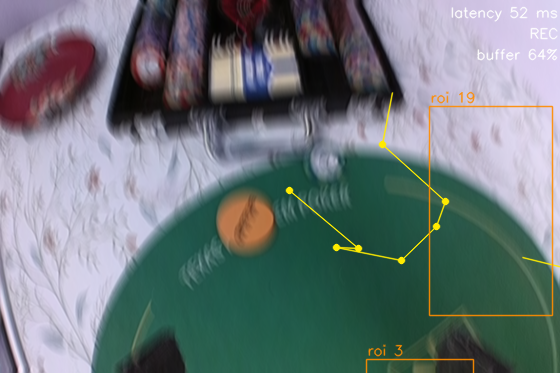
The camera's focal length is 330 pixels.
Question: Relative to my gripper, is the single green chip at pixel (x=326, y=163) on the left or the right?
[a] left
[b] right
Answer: b

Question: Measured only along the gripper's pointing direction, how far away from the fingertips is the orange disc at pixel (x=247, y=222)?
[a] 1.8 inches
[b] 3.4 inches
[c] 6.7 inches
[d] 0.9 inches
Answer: c

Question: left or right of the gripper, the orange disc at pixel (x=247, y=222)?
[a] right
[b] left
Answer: b

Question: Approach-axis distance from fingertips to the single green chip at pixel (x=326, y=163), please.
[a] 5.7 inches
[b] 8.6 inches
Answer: b

